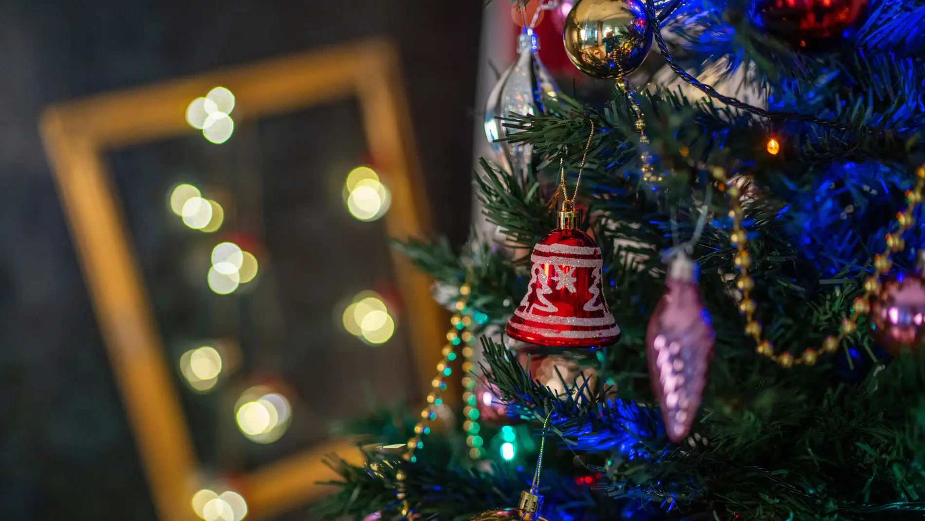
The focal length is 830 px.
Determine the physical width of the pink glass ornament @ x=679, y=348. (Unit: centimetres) roughly 3.4 centimetres
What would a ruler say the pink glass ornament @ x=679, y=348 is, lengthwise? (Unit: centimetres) roughly 9.5 centimetres
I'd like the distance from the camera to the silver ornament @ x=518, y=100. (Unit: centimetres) roughly 53.0 centimetres
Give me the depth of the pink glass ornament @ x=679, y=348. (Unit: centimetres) roughly 42.4 centimetres
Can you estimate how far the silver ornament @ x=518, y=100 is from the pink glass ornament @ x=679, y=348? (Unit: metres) roughly 0.196 metres
